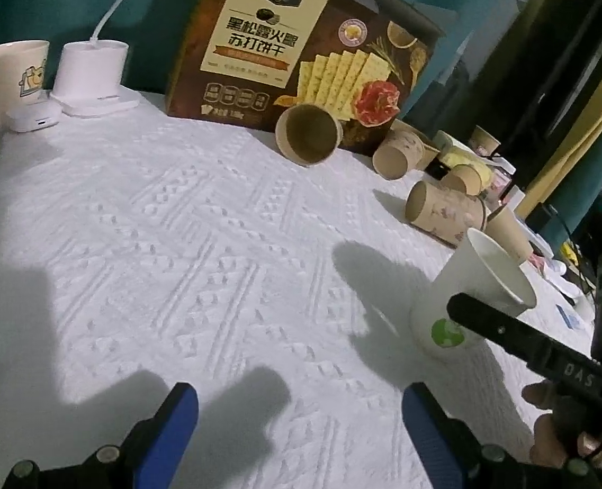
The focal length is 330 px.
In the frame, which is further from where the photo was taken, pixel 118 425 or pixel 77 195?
pixel 77 195

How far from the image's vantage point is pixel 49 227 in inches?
6.30

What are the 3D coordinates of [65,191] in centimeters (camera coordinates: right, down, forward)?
(-16.7, -4.6, 18.8)

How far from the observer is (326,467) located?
126mm

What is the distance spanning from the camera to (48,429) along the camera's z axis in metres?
0.086

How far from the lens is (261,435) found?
12.7cm

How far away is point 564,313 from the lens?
45.3 centimetres

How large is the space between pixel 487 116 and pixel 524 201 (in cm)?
40.6

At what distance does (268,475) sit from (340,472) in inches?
1.46

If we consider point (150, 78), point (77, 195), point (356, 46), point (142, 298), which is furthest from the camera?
point (150, 78)

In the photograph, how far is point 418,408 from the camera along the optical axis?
3.70 inches

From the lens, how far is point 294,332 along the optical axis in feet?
0.601

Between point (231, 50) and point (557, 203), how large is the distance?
3.987 feet

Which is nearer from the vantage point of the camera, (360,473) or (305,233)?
(360,473)

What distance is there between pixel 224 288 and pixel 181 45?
12.66 inches

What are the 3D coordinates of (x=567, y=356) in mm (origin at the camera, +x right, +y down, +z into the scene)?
(139, 50, 119)

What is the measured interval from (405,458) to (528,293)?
0.144 meters

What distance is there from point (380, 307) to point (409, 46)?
0.383m

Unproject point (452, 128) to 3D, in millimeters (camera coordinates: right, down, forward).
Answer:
(640, -524, 1238)

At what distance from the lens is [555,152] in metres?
0.876

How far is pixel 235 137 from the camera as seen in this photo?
36.2cm

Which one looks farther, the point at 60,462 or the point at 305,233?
the point at 305,233

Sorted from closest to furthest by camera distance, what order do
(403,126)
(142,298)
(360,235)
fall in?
(142,298) → (360,235) → (403,126)
